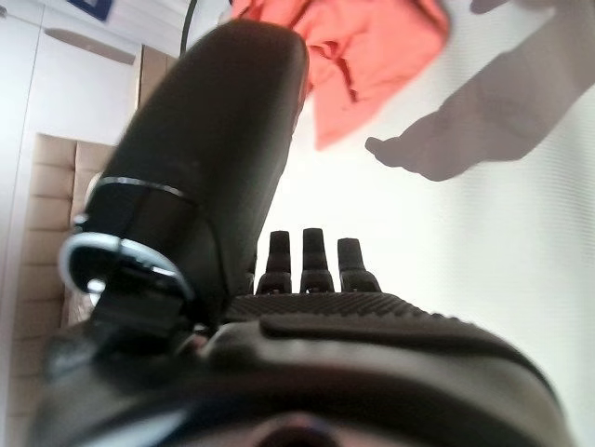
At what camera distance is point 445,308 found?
0.893 ft

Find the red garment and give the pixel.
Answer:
(373, 47)

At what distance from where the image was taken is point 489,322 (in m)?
0.260

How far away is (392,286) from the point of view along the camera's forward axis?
0.297 meters

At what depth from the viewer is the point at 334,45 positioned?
33.5 centimetres

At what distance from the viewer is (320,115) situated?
1.220ft
